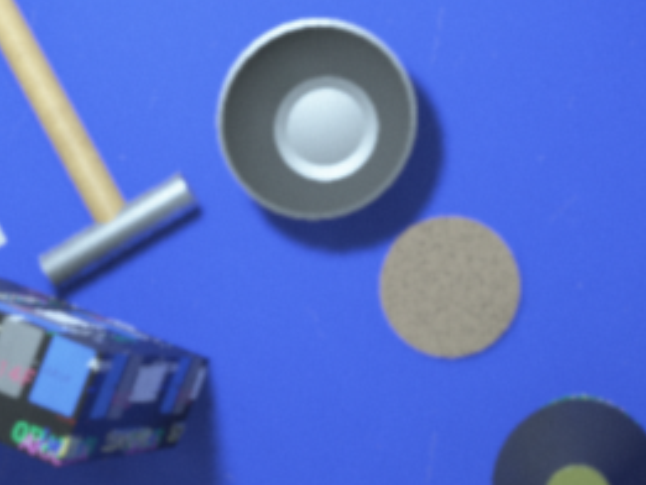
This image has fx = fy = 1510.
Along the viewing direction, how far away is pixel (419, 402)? 0.998 meters
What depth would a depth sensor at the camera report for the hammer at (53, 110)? 1.033 meters
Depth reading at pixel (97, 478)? 1.031 meters
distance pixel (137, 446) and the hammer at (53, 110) 0.247 meters
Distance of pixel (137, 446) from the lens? 0.932 meters
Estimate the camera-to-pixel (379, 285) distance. 1.005 meters
